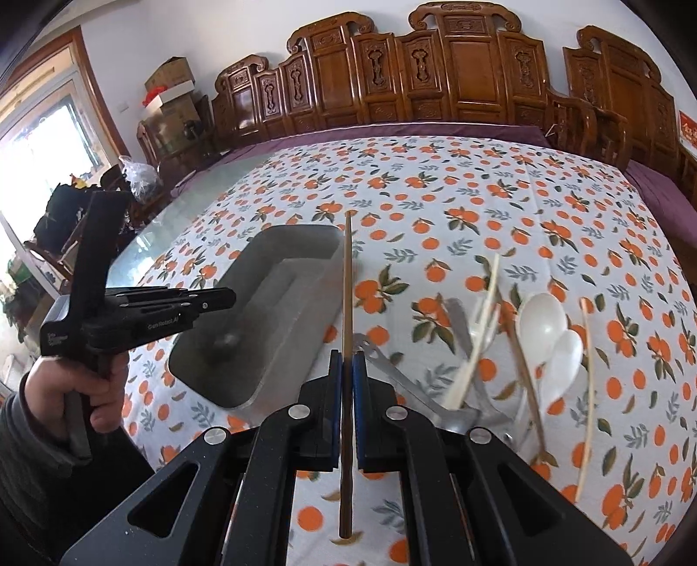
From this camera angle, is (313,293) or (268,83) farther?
(268,83)

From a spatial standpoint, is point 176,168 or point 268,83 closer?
point 268,83

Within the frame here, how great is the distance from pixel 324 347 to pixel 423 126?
110.7 cm

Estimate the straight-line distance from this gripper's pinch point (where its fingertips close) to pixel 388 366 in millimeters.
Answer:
101

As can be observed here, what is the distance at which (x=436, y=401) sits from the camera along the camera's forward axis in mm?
190

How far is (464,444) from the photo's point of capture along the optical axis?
0.210 ft

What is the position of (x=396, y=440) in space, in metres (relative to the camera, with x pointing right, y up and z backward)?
(0.015, -0.044, -0.071)

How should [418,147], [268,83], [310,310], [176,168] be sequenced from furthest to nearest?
[176,168], [268,83], [418,147], [310,310]

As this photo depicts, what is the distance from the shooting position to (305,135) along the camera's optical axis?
1.288m

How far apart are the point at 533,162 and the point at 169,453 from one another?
0.738 meters

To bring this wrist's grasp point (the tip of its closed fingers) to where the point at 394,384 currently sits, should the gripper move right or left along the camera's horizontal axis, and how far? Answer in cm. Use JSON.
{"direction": "right", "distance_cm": 3.7}

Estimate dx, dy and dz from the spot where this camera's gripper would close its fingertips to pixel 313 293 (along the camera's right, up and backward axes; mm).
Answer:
(-29, 37, -94)

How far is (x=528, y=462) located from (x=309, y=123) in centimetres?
164.4

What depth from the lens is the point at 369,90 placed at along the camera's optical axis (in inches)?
41.51

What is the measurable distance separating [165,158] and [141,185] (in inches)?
10.05

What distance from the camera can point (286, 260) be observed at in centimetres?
34.7

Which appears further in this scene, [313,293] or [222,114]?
[222,114]

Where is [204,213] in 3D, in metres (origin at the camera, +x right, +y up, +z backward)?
(-0.358, 0.202, -0.582)

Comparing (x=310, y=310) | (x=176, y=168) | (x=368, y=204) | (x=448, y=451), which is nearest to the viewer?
(x=448, y=451)

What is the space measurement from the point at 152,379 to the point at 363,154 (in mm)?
597

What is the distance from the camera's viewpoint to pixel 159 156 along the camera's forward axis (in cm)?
142.3

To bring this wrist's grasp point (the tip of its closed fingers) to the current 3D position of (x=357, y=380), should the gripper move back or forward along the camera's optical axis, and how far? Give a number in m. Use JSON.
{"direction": "back", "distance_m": 0.031}

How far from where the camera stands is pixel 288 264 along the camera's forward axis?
0.340 m

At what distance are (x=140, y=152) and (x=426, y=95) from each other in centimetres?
213.8

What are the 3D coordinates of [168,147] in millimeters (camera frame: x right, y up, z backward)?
(-1325, 1086, -1437)

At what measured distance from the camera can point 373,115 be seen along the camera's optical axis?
112.9 cm

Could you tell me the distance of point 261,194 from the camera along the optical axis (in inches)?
21.39
